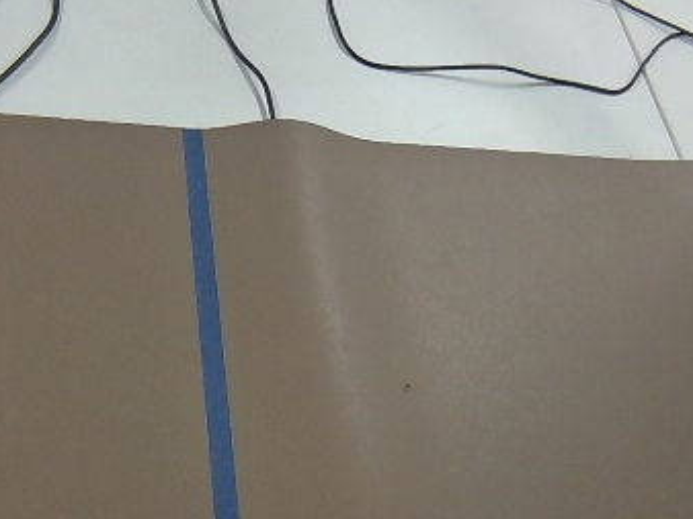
The distance from the camera to the spot at pixel (333,507) is 393 millimeters.
Relative to the camera, the spot at pixel (486,171) sits at a depth of 536 millimeters.
The z-distance from the camera to the spot at pixel (671,456) is 457 millimeters.
The 3D distance between the spot at pixel (671,456) and the spot at pixel (333,507) comes to 174 millimeters.
The vector from the spot at pixel (212,468) to the spot at pixel (648,76) has a length of 581 millimeters.
Of the spot at pixel (210,255) and the spot at pixel (212,468), the one with the larger depth is the spot at pixel (210,255).
